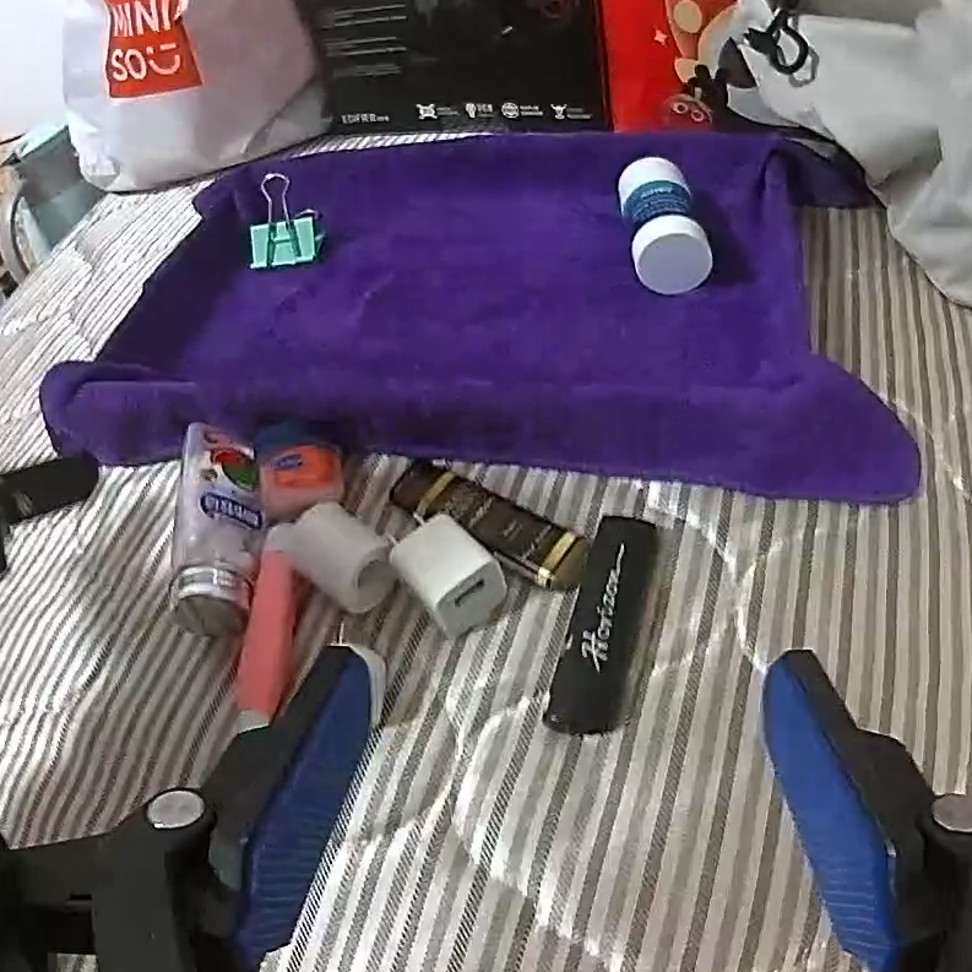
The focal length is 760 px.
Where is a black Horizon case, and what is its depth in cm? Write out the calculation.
Pixel: (606, 620)
Opposite edges: (569, 617), (642, 636)
Apparent size = sqrt((642 - 569)^2 + (636 - 617)^2) = 75 px
Physical size ≈ 2.4 cm
Depth = focal length * physical size / apparent size = 760 * 2.4 / 75 = 24.3 cm
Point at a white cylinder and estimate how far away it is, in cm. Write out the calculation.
Pixel: (343, 552)
Opposite edges: (292, 519), (389, 594)
Apparent size = sqrt((389 - 292)^2 + (594 - 519)^2) = 123 px
Physical size ≈ 4.4 cm
Depth = focal length * physical size / apparent size = 760 * 4.4 / 123 = 27.2 cm
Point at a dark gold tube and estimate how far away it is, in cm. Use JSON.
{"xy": [493, 530], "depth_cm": 26.9}
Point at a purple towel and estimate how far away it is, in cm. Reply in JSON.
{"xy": [481, 321], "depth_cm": 35.1}
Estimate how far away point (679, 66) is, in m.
0.401
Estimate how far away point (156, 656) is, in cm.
25.7
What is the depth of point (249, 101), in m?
0.467
